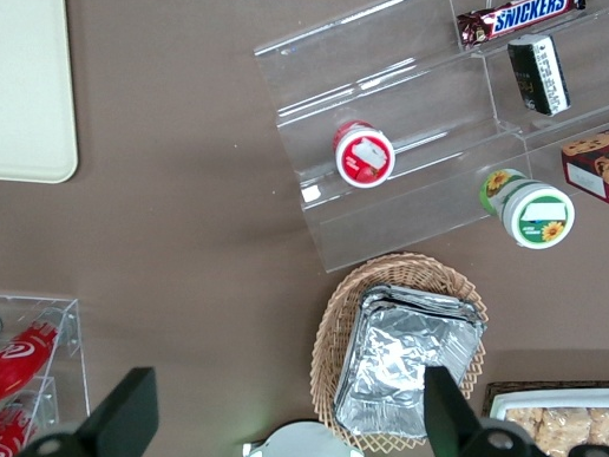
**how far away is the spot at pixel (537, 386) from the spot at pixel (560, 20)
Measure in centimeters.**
approx. 50.6 centimeters

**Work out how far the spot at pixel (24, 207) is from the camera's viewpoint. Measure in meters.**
approx. 0.611 meters

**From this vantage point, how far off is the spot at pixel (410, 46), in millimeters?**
approx. 538 millimeters

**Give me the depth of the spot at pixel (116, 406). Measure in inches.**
approx. 4.8 inches

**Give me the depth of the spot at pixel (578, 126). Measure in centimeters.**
approx. 51.7 centimeters

